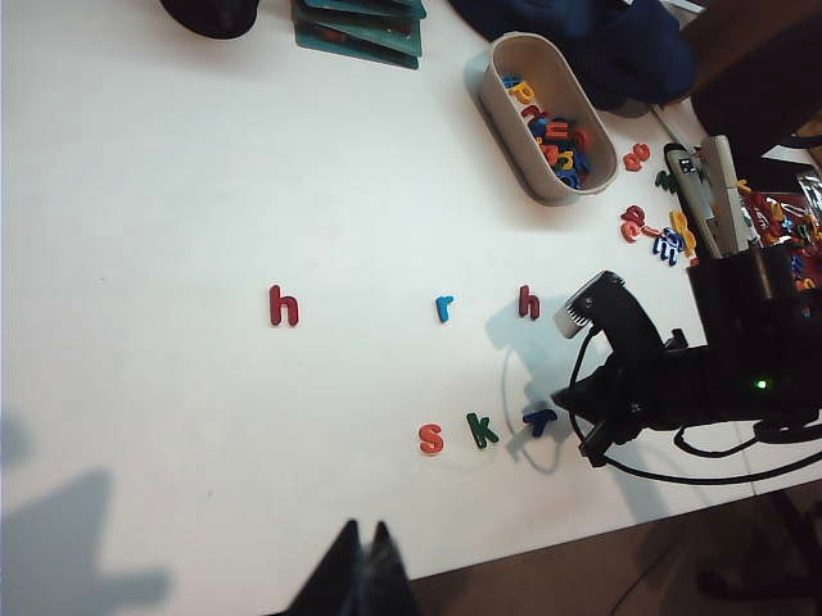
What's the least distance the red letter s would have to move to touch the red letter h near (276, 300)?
around 13.4 cm
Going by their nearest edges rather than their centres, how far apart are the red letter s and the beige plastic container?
around 27.3 cm
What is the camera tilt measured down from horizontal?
around 58°
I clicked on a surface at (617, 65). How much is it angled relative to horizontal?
around 81°
